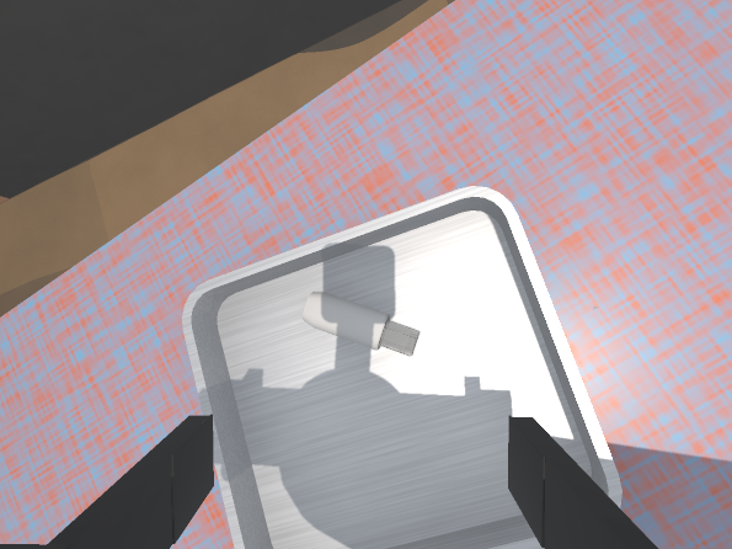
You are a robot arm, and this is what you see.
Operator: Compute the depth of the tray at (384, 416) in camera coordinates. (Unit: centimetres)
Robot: ~21.6cm
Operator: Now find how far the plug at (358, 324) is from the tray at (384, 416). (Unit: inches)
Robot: ~1.7in
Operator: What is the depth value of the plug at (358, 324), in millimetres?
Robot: ~211mm
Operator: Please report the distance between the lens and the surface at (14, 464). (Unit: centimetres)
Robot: ~25.5cm
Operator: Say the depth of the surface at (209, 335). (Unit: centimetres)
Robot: ~22.8cm
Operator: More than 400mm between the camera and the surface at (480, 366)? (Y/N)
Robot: N
